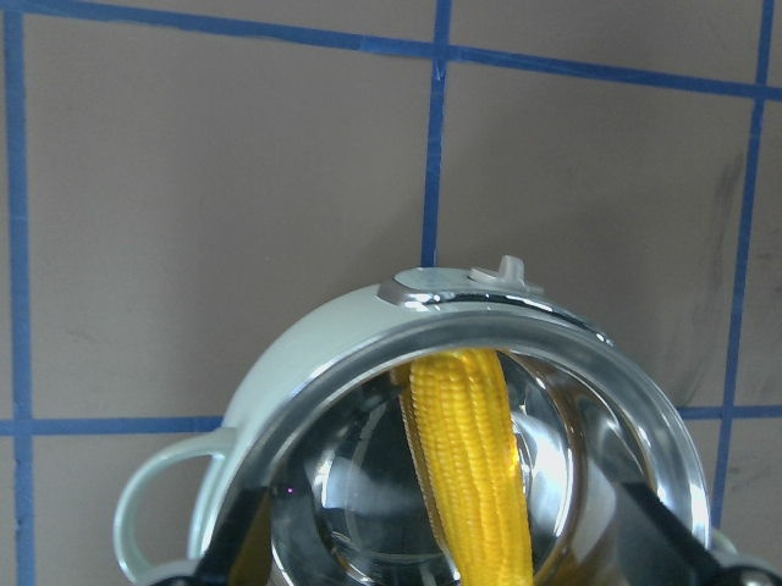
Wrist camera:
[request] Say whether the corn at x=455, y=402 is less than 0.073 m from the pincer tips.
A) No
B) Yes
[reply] A
